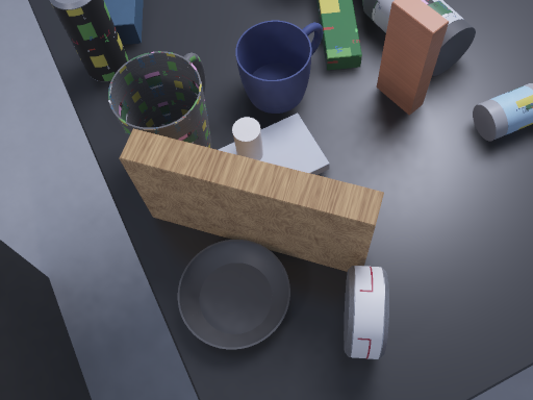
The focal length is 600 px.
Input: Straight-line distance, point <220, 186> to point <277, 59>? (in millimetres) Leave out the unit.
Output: 264
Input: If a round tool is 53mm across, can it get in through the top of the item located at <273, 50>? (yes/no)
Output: Yes
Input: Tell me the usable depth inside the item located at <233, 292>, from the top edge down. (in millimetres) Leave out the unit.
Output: 20
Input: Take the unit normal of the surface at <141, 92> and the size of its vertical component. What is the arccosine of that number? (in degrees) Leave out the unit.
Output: 87
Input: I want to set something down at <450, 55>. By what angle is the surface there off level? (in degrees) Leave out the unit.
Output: 90
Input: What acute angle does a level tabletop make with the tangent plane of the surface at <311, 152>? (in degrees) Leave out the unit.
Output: 0
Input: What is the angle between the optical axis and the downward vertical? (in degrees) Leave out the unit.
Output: 25
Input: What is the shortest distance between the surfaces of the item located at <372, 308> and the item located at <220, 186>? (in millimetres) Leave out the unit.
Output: 6
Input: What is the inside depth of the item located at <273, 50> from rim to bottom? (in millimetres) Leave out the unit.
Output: 67
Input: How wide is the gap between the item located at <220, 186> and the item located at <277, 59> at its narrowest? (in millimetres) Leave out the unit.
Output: 125
